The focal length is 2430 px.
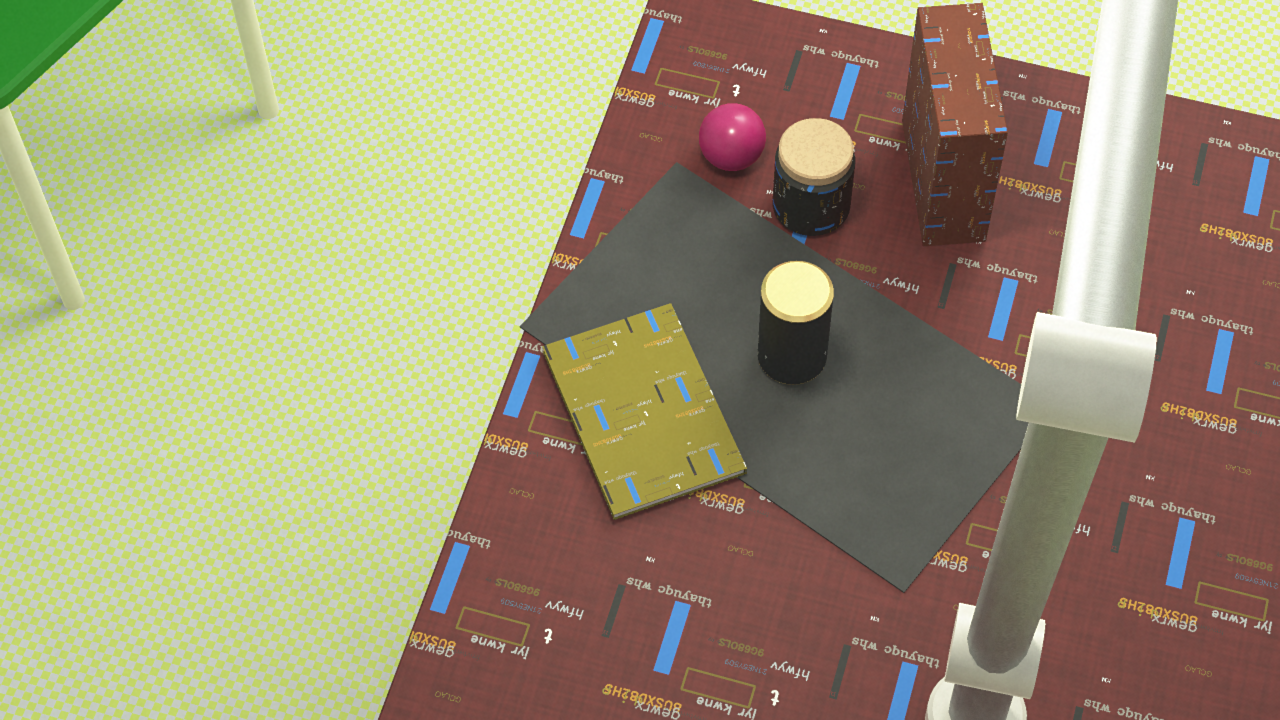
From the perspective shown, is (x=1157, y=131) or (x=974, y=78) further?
(x=974, y=78)

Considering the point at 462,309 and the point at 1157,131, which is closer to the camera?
the point at 1157,131

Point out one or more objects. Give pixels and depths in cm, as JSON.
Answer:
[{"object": "box", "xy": [953, 124], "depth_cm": 222.4}, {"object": "book", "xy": [643, 411], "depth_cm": 227.0}]

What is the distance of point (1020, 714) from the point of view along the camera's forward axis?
2.09 metres

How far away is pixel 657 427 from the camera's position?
2262mm

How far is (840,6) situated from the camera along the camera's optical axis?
11.098 ft

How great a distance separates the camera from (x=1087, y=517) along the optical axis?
7.297 ft

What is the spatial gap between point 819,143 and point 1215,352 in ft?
1.40

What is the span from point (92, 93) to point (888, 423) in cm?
149.9

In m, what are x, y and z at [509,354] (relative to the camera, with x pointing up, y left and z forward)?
(0.007, 0.167, 3.105)

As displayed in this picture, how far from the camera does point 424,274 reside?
3.17 meters

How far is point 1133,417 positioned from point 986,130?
84.7 centimetres

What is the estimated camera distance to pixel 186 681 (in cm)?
288.3

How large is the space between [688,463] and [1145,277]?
0.49m

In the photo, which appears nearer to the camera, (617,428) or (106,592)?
(617,428)

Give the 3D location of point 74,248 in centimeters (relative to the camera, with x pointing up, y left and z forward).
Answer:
(14.7, 74.5, 319.5)

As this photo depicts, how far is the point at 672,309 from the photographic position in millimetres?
2326

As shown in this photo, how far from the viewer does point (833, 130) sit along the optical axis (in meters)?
2.32
